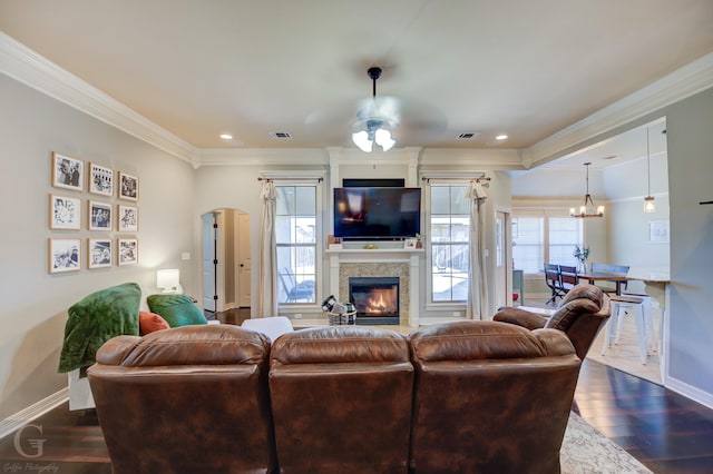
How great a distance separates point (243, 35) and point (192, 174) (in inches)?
128

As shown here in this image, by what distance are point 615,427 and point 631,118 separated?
10.0 ft

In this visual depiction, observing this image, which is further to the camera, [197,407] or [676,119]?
[676,119]

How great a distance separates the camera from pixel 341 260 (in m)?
4.77

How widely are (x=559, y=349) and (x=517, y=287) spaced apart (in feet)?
17.5

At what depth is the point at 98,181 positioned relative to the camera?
9.78ft

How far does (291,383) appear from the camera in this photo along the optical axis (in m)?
1.19

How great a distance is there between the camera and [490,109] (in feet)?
10.9

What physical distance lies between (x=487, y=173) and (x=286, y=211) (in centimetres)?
342

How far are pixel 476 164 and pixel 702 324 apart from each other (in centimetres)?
322

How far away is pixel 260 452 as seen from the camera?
4.25 ft

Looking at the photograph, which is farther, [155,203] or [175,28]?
[155,203]

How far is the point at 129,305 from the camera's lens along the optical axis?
2373 millimetres

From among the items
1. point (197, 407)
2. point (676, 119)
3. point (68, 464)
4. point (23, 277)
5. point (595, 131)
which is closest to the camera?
point (197, 407)

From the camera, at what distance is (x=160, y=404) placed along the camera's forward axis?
3.95ft

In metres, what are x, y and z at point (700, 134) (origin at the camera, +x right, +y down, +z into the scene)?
(2.99, -0.90, 2.56)

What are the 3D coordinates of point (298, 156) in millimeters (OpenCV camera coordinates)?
(-954, -1318, 4797)

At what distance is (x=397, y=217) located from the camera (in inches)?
181

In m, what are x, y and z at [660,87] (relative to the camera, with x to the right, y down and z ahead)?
(2.87, -1.42, 2.78)

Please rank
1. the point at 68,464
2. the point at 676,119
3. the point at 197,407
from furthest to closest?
the point at 676,119 → the point at 68,464 → the point at 197,407

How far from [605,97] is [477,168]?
1.96 meters

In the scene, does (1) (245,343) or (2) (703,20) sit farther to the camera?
(2) (703,20)

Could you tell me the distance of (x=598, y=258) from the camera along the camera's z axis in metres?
6.77
